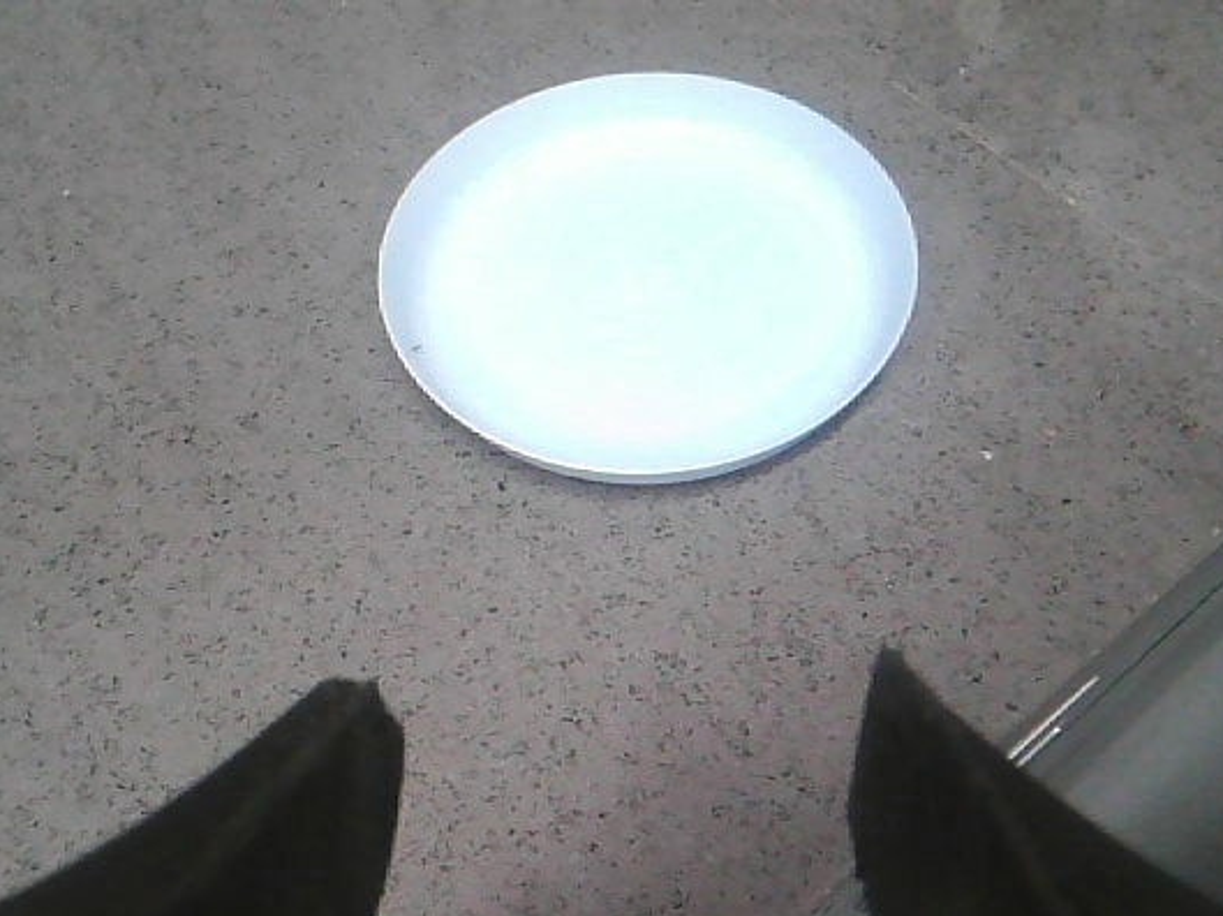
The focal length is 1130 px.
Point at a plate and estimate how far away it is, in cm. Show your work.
Position in the image: (648, 274)
Opposite edges: (377, 277), (916, 277)
Size in the image = 916 − 377 = 539 px
Real size ≈ 18.3 cm
Depth = focal length × real size / size in the image = 1130 × 18.3 / 539 = 38.4 cm
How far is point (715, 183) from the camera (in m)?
0.428
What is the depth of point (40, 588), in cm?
35.2
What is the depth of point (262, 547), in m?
0.356
